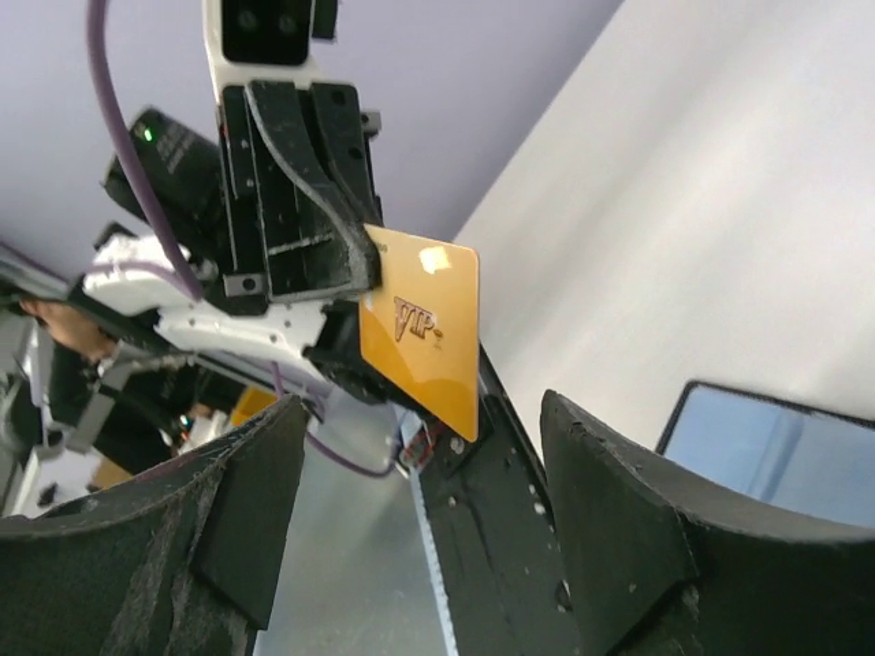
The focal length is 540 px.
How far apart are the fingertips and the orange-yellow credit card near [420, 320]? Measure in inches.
That's about 1.2 inches.

